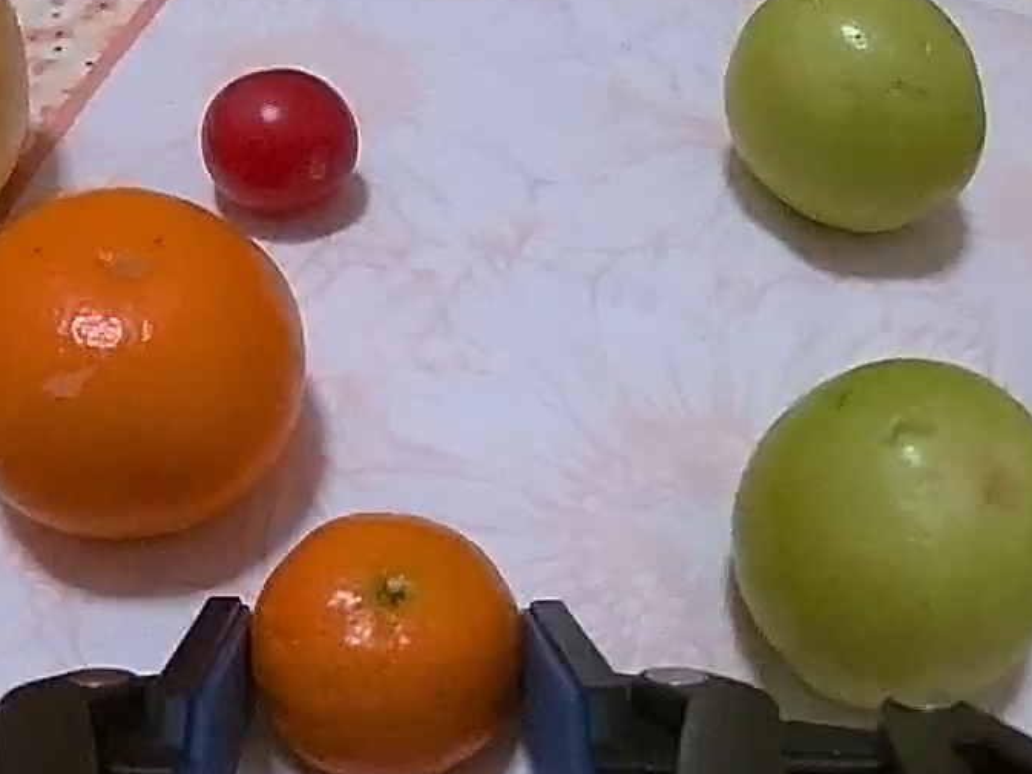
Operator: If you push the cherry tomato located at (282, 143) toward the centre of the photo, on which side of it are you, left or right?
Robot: left
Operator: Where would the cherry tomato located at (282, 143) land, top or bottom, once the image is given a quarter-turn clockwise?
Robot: top
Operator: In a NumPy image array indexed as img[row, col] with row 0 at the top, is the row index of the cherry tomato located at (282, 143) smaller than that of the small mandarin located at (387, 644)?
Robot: yes
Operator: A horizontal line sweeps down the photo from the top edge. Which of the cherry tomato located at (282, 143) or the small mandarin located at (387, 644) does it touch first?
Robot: the cherry tomato
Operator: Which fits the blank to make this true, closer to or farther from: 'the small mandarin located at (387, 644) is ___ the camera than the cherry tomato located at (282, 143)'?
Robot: closer to
